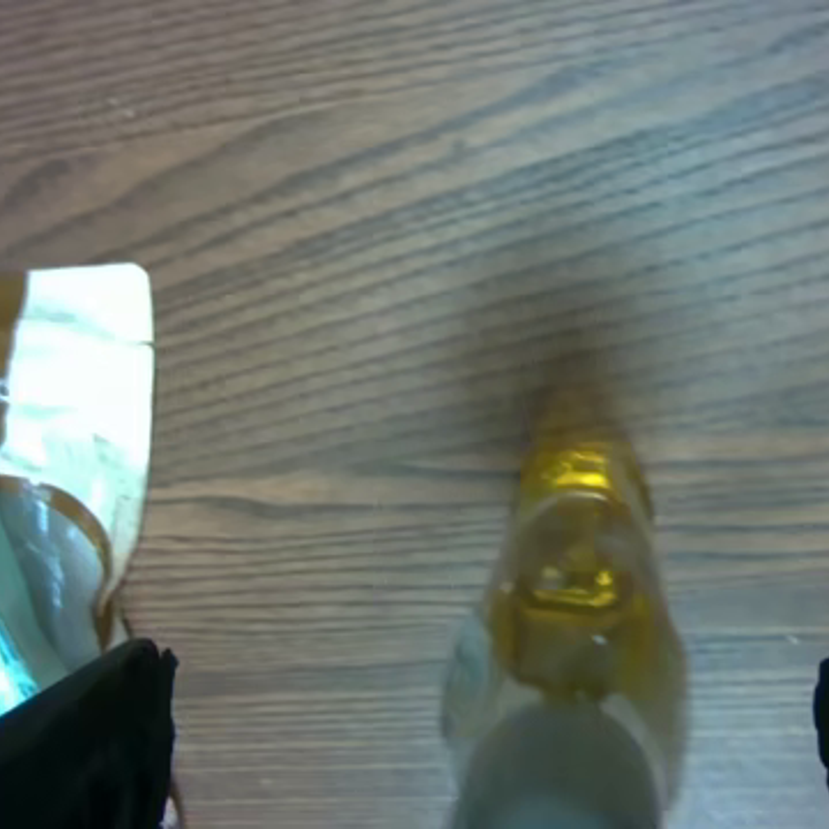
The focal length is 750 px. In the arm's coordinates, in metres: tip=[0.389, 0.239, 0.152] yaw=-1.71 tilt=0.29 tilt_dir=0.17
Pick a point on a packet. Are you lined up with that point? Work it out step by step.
Packet: at (10, 355)
Going straight down, the gripper lands at: (561, 447)
Offset right in the picture ~ -0.185 m
Offset up in the picture ~ 0.030 m
Picture right, in the arm's axes = (cos(yaw), sin(yaw)) = (cos(-1.71), sin(-1.71)) = (-0.139, -0.990)
Picture up, in the arm's axes = (-sin(yaw), cos(yaw)) = (0.990, -0.139)
Move = offset right * picture right + offset up * picture up = -0.185 * (-0.139, -0.990) + 0.030 * (0.990, -0.139) = (0.055, 0.179) m
Target = tip + move = (0.389, 0.239) + (0.055, 0.179) = (0.444, 0.418) m
Distance to move = sqrt(0.055**2 + 0.179**2) = 0.187 m
Lined up (within 0.02 m)? 0.187 >= 0.02, so no
